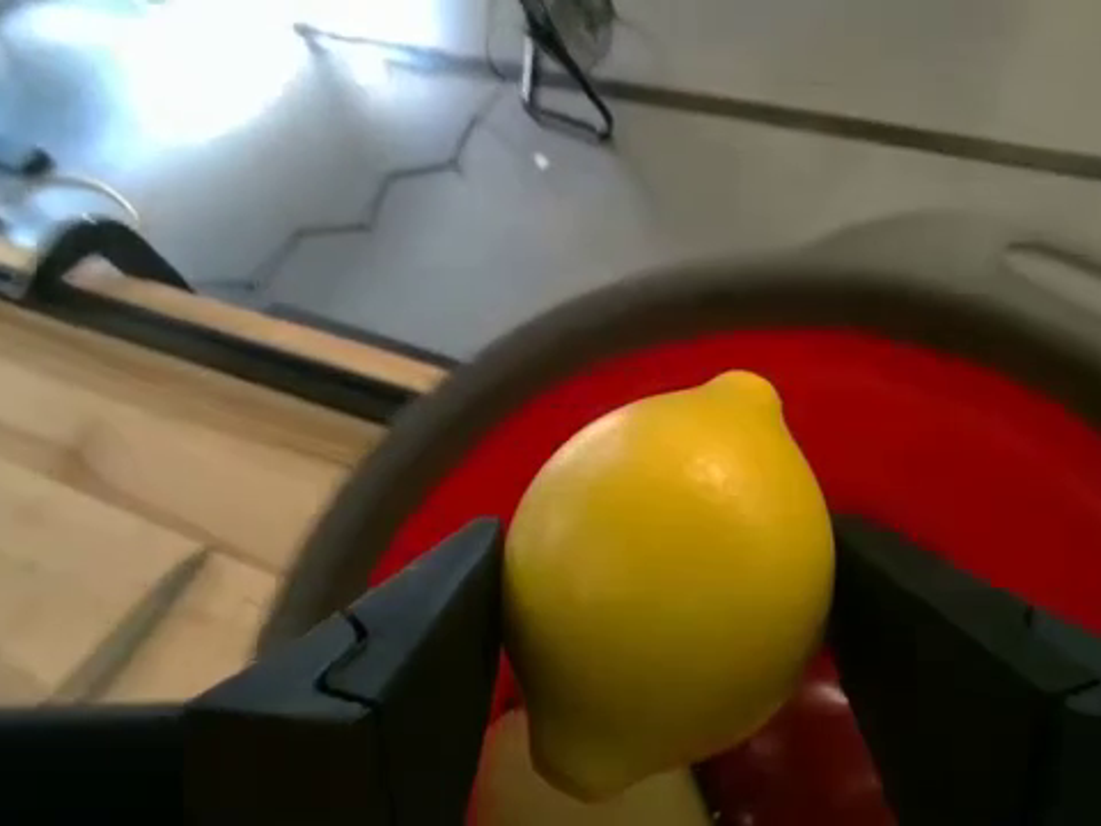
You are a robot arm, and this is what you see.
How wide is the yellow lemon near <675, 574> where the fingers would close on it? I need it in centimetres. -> 4.2 centimetres
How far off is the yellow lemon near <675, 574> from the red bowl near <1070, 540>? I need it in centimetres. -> 11.3 centimetres
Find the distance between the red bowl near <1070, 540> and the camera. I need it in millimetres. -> 152 millimetres
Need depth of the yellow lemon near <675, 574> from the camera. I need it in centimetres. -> 8.2 centimetres
